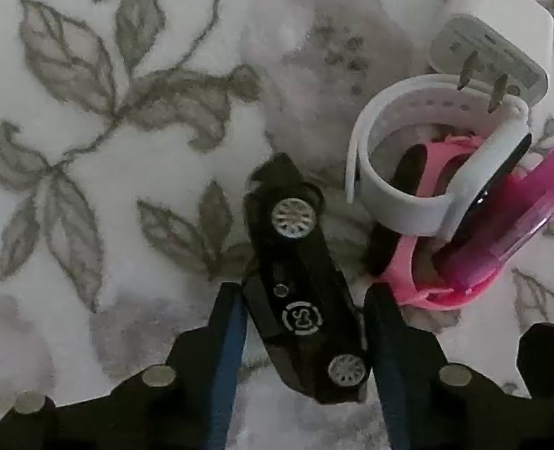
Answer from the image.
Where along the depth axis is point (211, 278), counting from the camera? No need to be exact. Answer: 14 cm.
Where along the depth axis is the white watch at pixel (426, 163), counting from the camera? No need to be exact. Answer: 13 cm.
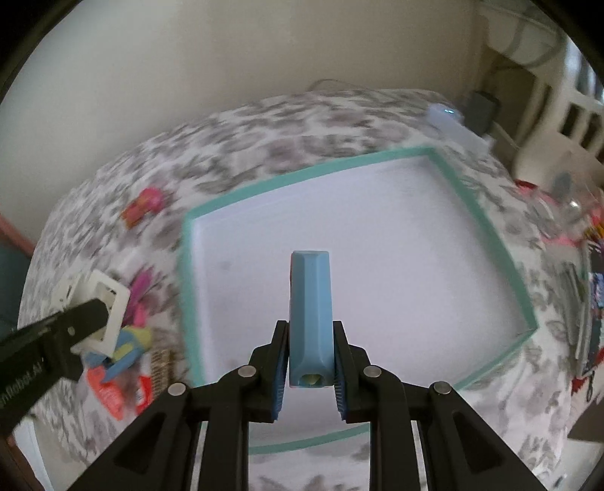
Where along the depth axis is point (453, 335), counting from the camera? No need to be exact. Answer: 16 cm.
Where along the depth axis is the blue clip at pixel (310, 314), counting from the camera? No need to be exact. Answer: 10 cm.
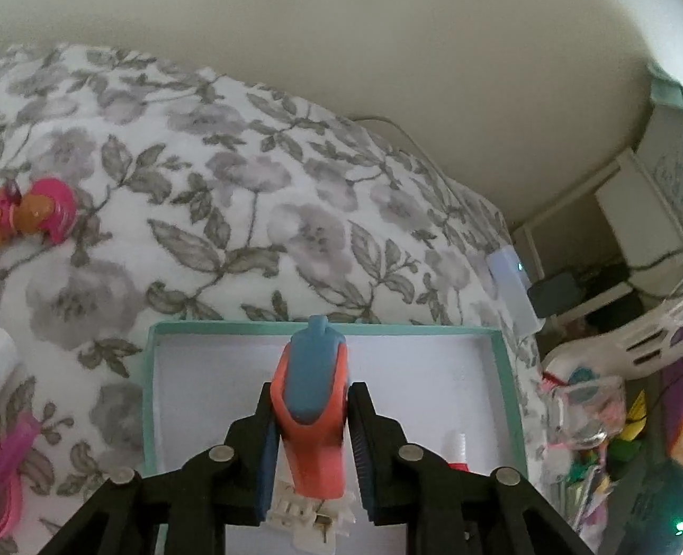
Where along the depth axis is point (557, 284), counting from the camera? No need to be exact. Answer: 33 cm.
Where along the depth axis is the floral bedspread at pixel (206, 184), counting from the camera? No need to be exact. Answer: 22 cm.
